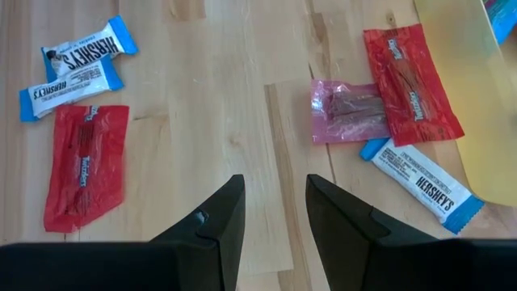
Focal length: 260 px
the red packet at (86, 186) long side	10 centimetres.
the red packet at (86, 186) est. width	6 centimetres.
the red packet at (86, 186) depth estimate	22 centimetres.
